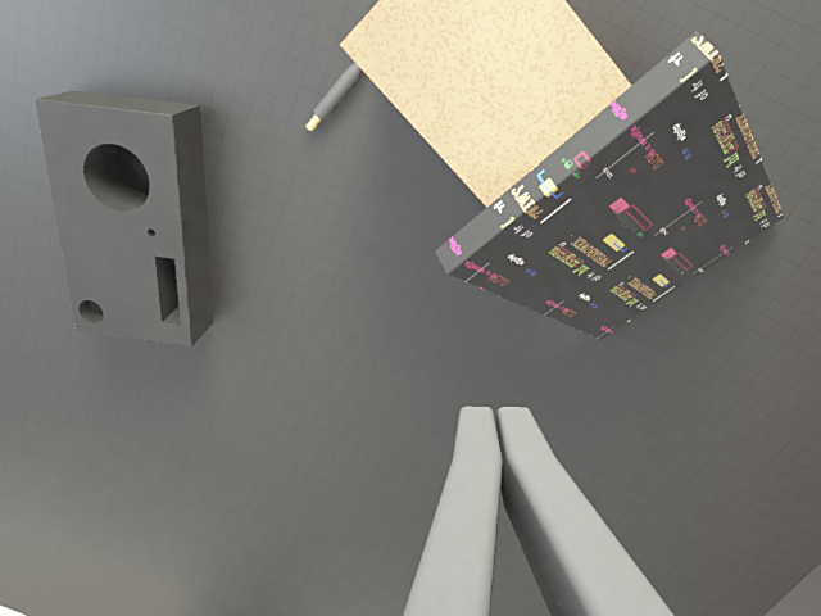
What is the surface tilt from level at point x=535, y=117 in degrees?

0

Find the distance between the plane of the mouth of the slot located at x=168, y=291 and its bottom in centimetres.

2.4

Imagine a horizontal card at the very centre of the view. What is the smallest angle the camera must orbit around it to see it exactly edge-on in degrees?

63

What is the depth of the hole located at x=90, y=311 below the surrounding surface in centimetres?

1.2

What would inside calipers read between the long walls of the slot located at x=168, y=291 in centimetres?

1.3

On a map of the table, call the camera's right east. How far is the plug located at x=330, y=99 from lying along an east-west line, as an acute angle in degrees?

48

